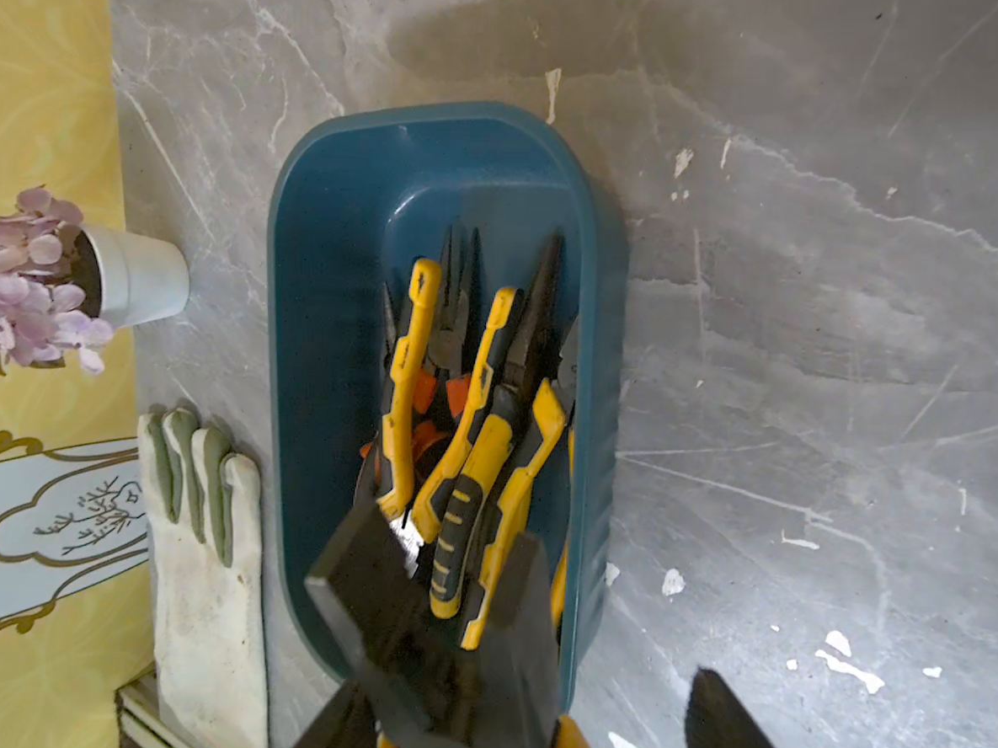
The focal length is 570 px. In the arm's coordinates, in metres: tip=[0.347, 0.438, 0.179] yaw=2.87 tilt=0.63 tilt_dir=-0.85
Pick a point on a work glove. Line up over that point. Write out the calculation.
Work glove: pixel (203, 483)
Going straight down, the gripper lands at: (734, 462)
Error right in the picture ≈ -0.368 m
Error up in the picture ≈ -0.066 m
Picture right, in the arm's axes = (cos(yaw), sin(yaw)) = (cos(2.87), sin(2.87)) = (-0.963, 0.268)
Picture up, in the arm's axes = (-sin(yaw), cos(yaw)) = (-0.268, -0.963)
Move = error right × picture right + error up × picture up = -0.368 × (-0.963, 0.268) + (-0.066) × (-0.268, -0.963) = (0.372, -0.035) m
New position = tip + move = (0.347, 0.438) + (0.372, -0.035) = (0.719, 0.403) m
Length of the move = √(0.372² + (-0.035)²) = 0.374 m
Already lined up (within 0.02 m)? 0.374 ≥ 0.02, so no
